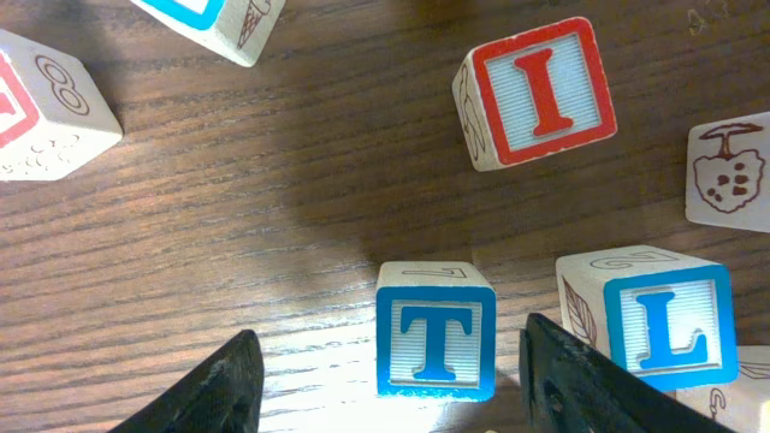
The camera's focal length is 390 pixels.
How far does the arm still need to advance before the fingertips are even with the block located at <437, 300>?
The block located at <437, 300>: 7 mm.
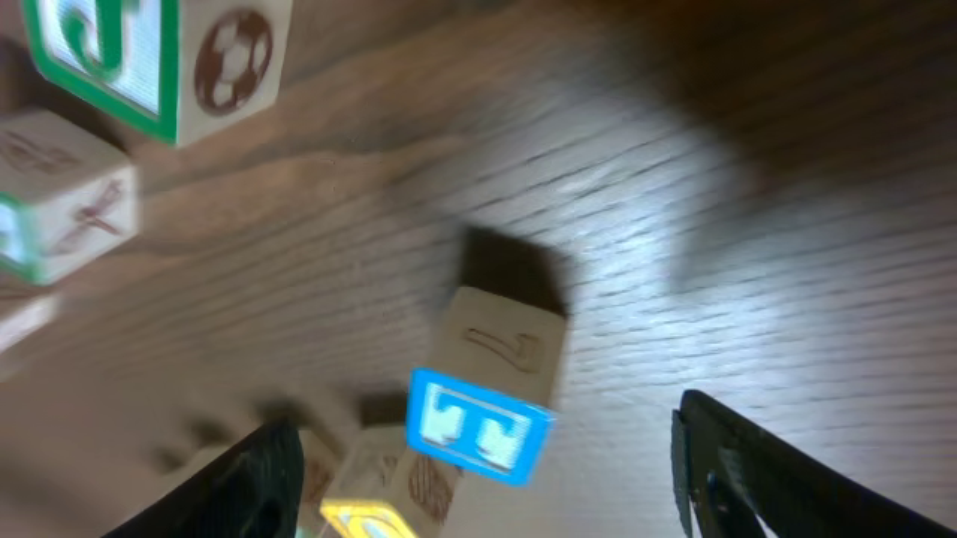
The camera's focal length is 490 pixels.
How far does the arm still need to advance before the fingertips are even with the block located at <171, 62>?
The block located at <171, 62>: 14 mm.
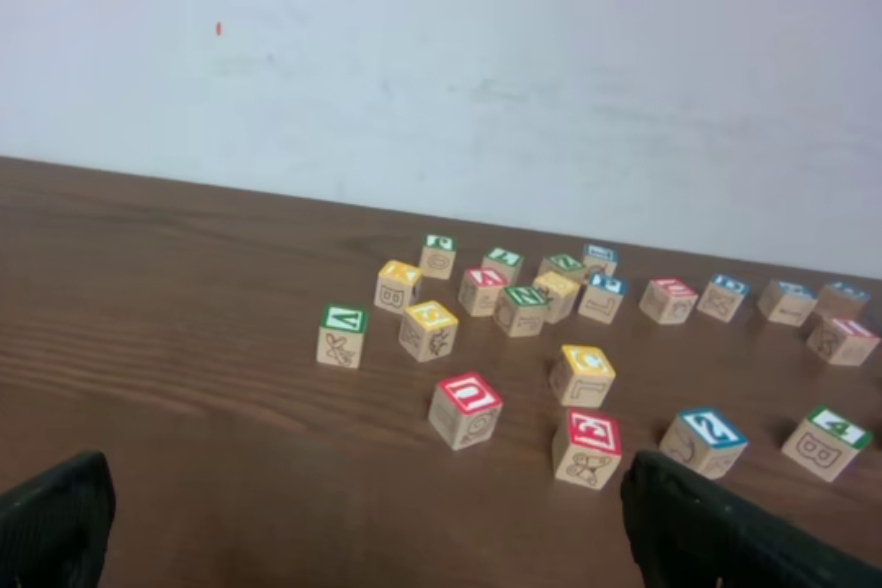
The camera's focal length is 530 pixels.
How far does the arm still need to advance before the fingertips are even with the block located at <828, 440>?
The block located at <828, 440>: 186 mm.
